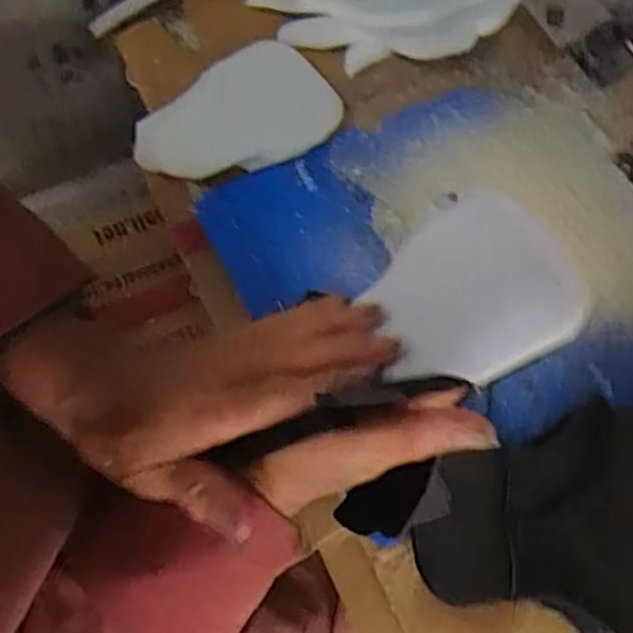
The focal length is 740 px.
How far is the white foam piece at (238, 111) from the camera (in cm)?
60.7
